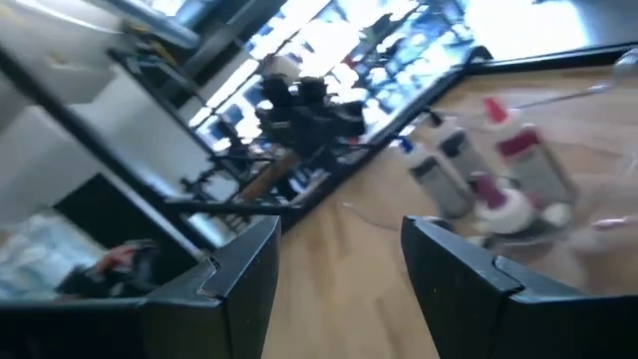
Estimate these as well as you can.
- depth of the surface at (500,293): 5.9 cm
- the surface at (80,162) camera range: 317.1 cm
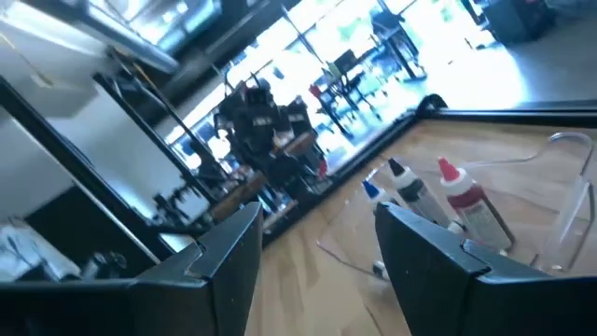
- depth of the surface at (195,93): 418.0 cm
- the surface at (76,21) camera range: 230.8 cm
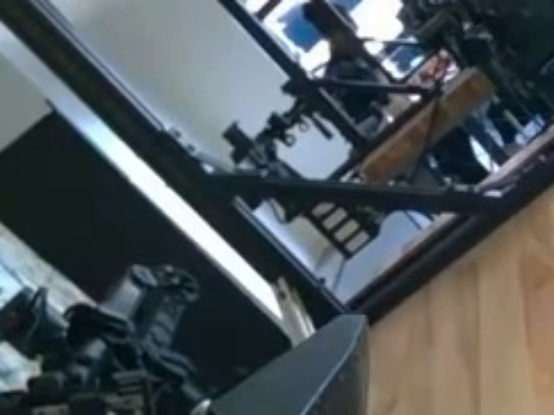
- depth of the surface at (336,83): 216.3 cm
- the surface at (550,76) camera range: 68.5 cm
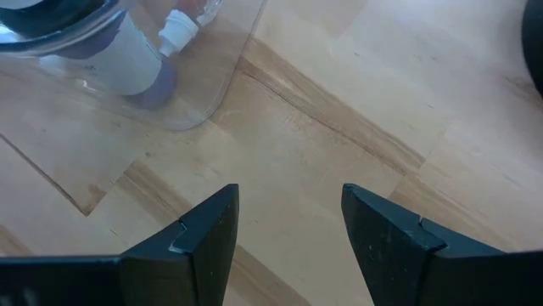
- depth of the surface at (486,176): 15.1 cm
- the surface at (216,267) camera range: 7.7 cm
